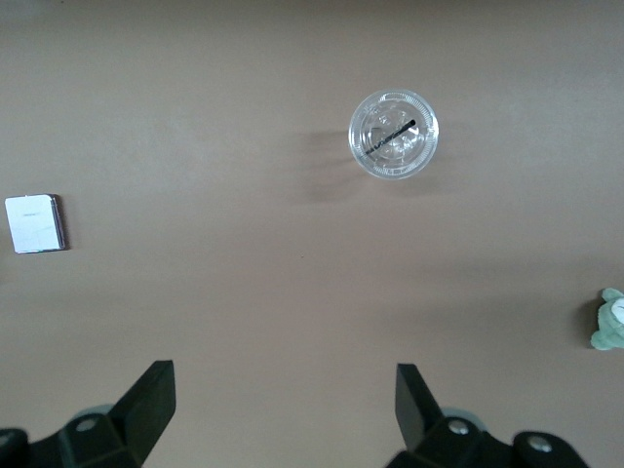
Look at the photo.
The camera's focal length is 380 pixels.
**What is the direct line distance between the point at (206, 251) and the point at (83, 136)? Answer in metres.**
Approx. 0.253 m

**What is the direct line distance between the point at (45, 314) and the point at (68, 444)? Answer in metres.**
Approx. 0.627 m

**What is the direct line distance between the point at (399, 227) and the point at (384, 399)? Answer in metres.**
Approx. 0.274 m

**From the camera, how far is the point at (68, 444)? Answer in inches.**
Approx. 3.9 in

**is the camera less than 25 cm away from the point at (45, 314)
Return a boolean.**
False

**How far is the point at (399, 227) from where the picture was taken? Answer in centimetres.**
Approx. 56.2 cm

